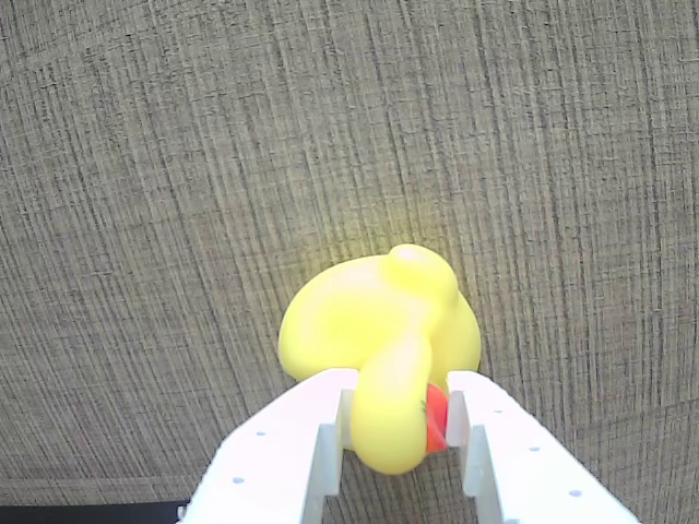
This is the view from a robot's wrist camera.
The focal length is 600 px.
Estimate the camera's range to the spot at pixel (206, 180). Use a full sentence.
The distance between the lens and the spot at pixel (206, 180) is 9.6 cm.
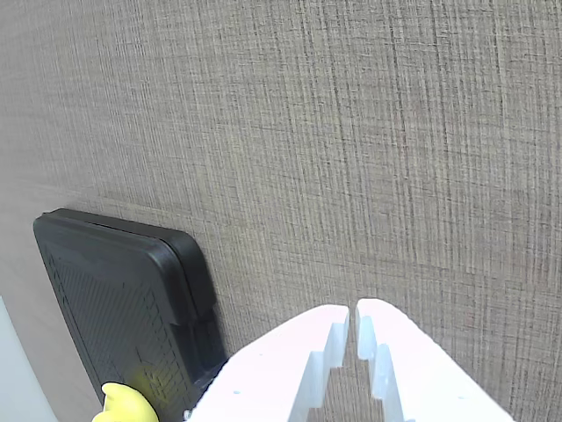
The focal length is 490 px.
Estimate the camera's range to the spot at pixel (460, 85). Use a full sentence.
The distance between the lens and the spot at pixel (460, 85) is 10.6 cm.
